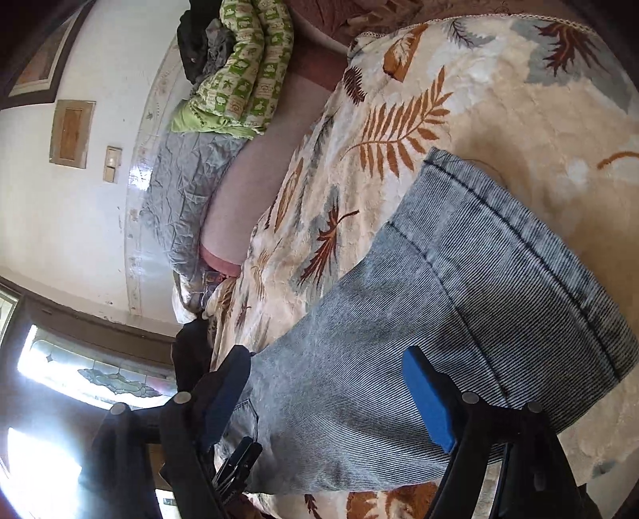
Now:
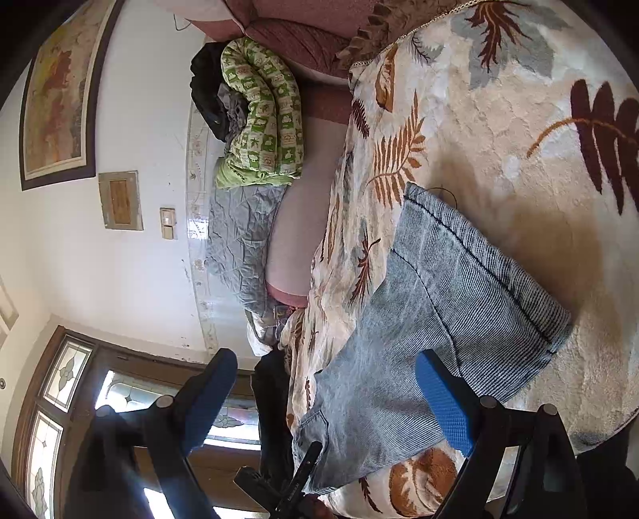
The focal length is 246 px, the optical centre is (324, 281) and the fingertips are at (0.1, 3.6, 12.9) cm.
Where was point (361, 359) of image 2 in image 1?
[314, 353]
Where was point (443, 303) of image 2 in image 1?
[473, 306]
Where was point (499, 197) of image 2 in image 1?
[560, 197]
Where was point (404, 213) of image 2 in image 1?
[421, 180]
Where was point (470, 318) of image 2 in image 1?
[516, 332]
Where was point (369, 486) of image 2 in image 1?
[316, 501]
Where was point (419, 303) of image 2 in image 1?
[425, 298]
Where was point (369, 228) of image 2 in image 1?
[343, 197]
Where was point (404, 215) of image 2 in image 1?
[421, 182]
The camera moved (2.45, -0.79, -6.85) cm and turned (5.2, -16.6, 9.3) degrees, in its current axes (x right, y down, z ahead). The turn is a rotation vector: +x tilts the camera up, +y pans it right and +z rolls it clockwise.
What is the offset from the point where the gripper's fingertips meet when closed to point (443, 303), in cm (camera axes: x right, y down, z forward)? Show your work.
In image 1: (473, 306)
Lens distortion: significant, but it mostly cancels in the depth
Without the rotation = (473, 306) rotated by (-5.2, 16.6, -9.3) degrees = (603, 300)
Shift in x = 603 - 443 = 160 px
Pixels from centre = 603 - 324 = 279 px
Depth = (focal length * move right - pixels from centre * move ahead) / shift = (246 * 2.45 - 279 * (-6.85)) / 160 = (602.7 - (-1911.15)) / 160 = 2513.85 / 160 = 15.7 cm
Right of the camera: about 8.4 cm
Down from the camera: about 1.5 cm
From the fingertips = (right, down, depth) - fingertips = (8.4, 1.5, 15.7) - (0.1, 3.6, 12.9) = (8.3, -2.1, 2.8) cm
Between the fingers? no
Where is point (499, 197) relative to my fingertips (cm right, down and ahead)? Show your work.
In image 1: (560, 197)
Lens distortion: too large to triangulate
Depth: about 11.4 cm
Right of the camera: about 10.5 cm
Down from the camera: about -5.1 cm
From the fingertips = (right, down, depth) - fingertips = (10.5, -5.1, 11.4) - (0.1, 3.6, 12.9) = (10.4, -8.7, -1.5) cm
Between the fingers? no
